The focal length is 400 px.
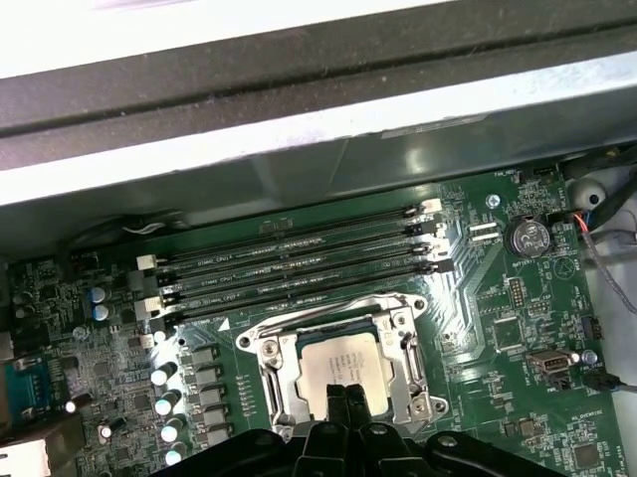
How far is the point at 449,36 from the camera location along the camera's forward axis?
62 millimetres

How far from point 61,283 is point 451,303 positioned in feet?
0.677

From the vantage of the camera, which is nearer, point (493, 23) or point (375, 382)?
point (493, 23)

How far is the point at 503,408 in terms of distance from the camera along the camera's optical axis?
0.695 ft

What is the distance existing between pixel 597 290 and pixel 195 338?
0.232m

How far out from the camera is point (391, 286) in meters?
0.210

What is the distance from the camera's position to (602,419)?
0.215 m

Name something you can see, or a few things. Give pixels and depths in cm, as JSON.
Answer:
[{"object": "green motherboard", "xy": [518, 327], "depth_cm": 21.4}, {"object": "cpu", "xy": [344, 371], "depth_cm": 20.0}]

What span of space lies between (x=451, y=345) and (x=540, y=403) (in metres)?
0.060

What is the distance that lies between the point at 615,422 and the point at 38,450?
29.0cm

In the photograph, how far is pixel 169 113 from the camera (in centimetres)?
6.1

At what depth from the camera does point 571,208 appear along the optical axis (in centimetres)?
23.2

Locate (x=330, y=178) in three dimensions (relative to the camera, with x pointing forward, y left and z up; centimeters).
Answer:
(15.9, -0.5, 2.6)

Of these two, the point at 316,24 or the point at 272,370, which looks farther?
the point at 272,370

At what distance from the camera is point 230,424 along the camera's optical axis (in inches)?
8.05

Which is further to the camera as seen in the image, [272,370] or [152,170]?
[272,370]

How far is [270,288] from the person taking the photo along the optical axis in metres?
0.207

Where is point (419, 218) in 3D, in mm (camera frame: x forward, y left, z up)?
(206, -53, 14)
